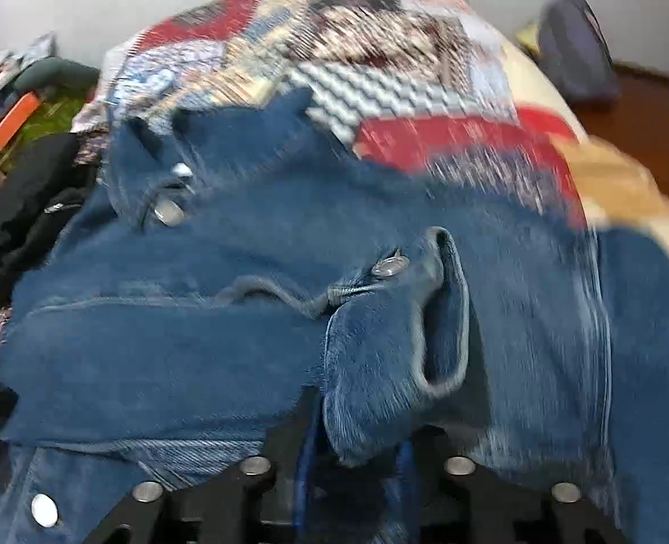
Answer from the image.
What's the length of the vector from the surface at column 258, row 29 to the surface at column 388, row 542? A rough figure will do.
Best guess: 681 mm.
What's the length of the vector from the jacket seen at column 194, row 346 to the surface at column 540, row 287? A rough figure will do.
Best guess: 169 mm.
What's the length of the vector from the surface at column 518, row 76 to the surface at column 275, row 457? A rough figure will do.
Best guess: 472 mm.
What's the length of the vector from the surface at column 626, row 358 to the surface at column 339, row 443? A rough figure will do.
Best guess: 131 mm.
